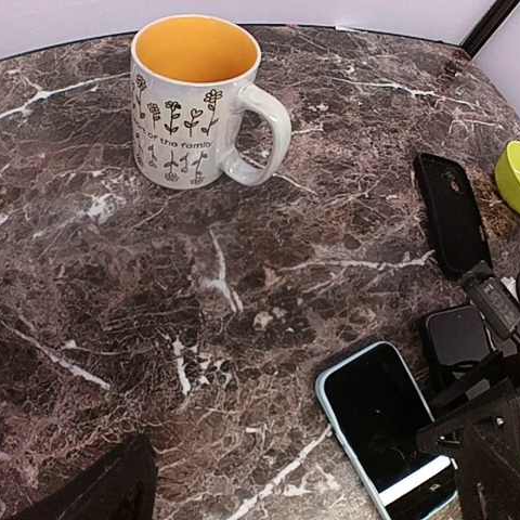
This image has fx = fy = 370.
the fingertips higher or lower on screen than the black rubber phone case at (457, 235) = Lower
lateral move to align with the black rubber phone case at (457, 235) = Right: 17cm
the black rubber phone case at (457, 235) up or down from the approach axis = Down
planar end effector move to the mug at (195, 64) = Left: 8cm, up: 12cm
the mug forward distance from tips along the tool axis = 23cm
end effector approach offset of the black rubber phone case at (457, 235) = 30cm
